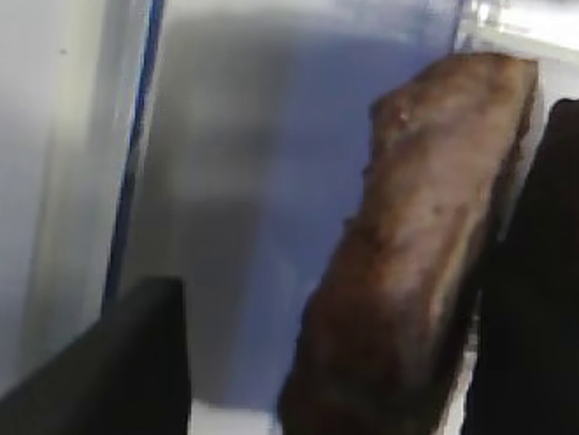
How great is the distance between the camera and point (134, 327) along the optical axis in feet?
0.336

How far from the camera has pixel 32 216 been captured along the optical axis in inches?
7.24

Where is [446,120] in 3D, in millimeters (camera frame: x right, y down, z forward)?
(18, -11, 97)

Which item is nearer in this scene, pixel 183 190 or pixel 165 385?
pixel 165 385

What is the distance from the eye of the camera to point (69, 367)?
9.4 centimetres

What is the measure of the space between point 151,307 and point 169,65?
8.0 cm

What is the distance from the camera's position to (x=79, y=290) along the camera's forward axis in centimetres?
18.9

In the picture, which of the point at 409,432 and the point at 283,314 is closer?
the point at 409,432

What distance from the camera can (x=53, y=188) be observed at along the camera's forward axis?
18.2 centimetres

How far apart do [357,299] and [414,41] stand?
92 mm

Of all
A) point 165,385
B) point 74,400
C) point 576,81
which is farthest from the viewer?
point 576,81

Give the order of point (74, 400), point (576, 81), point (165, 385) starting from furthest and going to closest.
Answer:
point (576, 81) > point (165, 385) > point (74, 400)

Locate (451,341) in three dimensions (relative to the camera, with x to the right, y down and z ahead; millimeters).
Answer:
(19, 15, 103)

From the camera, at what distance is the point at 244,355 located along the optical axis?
195 millimetres

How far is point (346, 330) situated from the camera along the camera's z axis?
94 millimetres

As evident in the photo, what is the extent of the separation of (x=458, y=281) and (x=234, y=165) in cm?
9.1

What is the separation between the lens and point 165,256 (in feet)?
0.617

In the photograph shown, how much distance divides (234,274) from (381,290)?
0.325ft

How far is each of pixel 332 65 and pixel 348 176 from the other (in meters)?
0.024

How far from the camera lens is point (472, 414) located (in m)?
0.123

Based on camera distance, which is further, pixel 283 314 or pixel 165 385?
pixel 283 314

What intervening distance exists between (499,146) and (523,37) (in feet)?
0.263

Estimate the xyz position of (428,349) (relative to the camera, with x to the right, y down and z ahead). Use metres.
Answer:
(0.015, 0.014, 0.094)
